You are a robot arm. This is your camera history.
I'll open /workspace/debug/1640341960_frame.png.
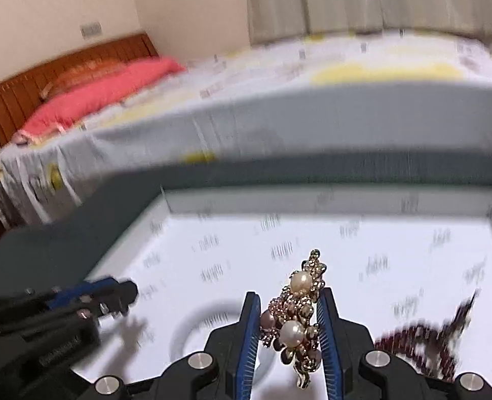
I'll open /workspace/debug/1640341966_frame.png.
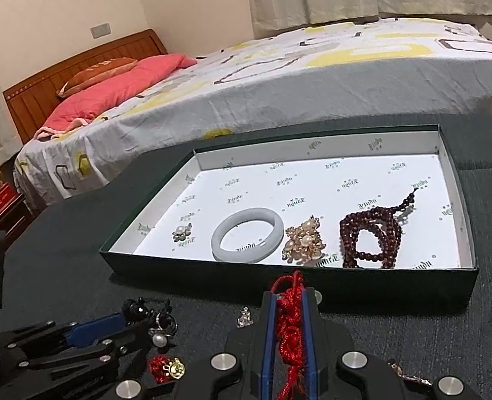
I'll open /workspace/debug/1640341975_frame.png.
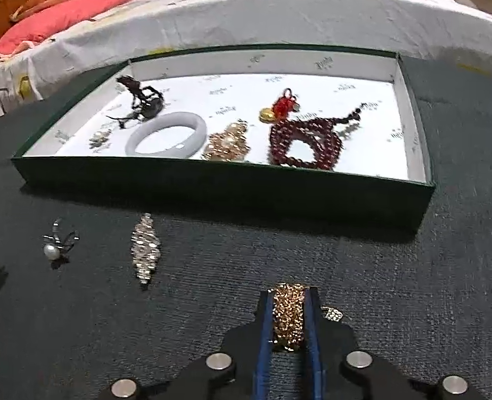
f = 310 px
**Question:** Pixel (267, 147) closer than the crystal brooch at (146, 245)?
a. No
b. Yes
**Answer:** a

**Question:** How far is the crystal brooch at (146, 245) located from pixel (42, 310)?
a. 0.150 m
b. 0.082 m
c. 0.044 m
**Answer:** b

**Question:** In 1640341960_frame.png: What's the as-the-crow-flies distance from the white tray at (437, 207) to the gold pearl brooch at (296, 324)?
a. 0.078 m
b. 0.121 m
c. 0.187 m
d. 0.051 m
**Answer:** c

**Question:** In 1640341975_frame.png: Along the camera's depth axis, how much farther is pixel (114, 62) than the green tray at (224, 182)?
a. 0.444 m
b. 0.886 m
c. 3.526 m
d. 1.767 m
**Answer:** a

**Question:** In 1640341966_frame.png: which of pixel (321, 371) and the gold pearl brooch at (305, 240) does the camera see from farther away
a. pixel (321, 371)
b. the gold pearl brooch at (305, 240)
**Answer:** b

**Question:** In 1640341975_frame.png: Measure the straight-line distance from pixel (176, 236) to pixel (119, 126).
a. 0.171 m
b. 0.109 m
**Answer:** a

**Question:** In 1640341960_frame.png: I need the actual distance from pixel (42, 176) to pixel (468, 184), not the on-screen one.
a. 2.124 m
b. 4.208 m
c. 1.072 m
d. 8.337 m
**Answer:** c

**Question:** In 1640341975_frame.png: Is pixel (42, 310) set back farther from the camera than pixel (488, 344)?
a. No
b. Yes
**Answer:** b

